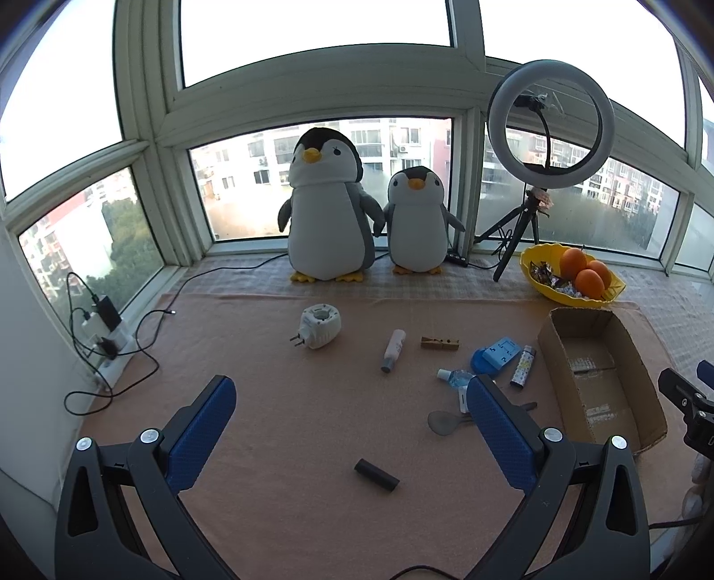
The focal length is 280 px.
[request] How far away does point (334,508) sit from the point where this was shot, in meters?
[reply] 0.231
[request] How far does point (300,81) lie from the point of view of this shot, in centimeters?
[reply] 38.7
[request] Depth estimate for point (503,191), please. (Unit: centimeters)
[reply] 53.1
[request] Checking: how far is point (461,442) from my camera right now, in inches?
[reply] 10.9
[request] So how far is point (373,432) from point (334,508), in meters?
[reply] 0.107
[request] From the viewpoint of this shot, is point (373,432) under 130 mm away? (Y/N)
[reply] N
